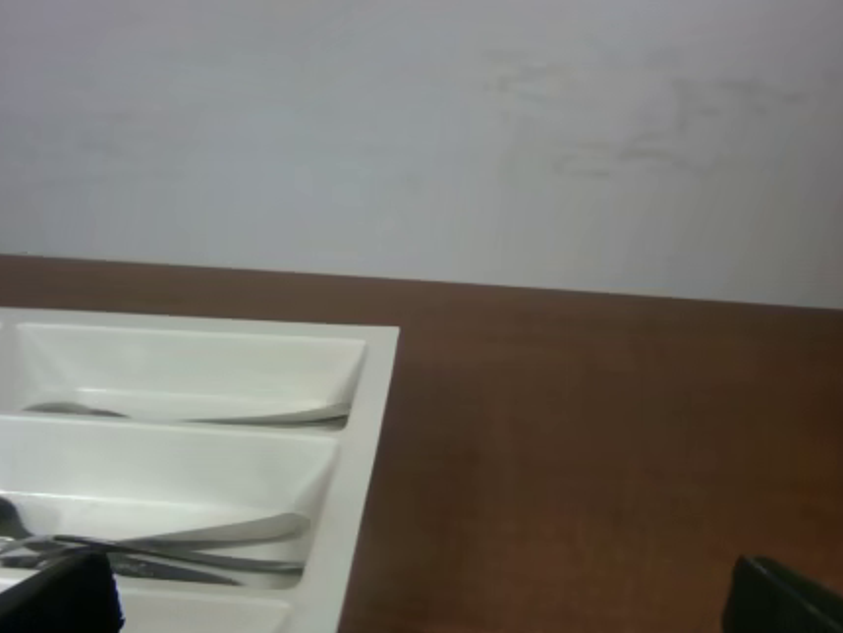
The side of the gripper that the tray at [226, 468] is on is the left.
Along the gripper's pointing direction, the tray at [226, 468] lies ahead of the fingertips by 21.1 cm.
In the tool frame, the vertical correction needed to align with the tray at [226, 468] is 12.7 cm down.
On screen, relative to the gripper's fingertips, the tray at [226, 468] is higher.
